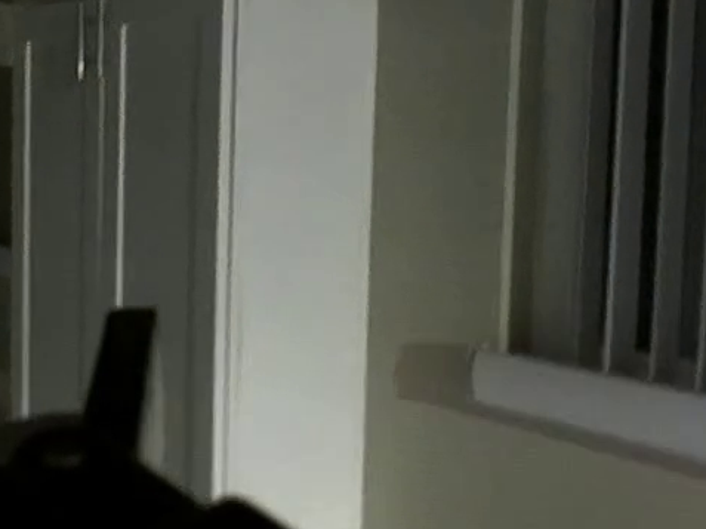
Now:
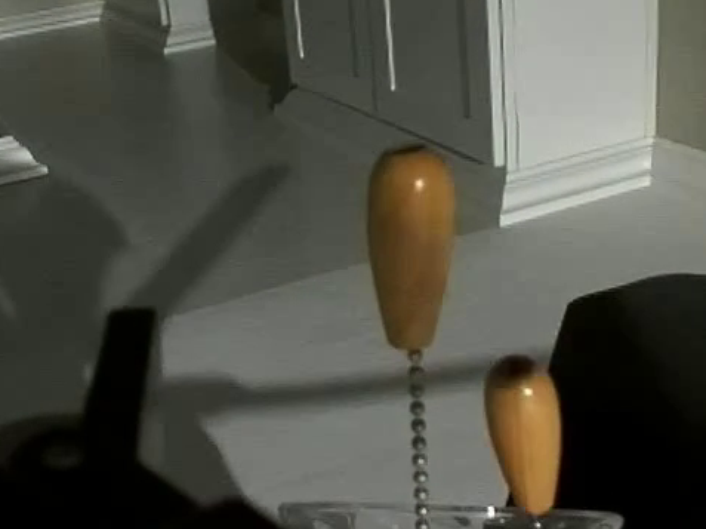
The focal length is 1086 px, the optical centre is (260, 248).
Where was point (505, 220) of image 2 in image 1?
out of view
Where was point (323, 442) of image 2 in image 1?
out of view
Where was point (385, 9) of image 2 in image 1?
hidden
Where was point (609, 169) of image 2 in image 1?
out of view
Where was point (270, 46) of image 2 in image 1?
out of view
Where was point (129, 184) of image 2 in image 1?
out of view
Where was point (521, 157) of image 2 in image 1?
out of view
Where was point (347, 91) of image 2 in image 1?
hidden
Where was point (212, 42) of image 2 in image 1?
out of view
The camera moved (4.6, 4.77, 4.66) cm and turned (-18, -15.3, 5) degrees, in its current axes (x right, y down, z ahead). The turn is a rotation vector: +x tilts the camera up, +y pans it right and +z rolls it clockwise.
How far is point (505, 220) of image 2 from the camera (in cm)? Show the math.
Match in image 1: out of view, so can't triangulate
Depth ≈ 188.6 cm
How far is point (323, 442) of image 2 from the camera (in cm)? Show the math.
Match in image 1: out of view, so can't triangulate
Depth ≈ 124.9 cm
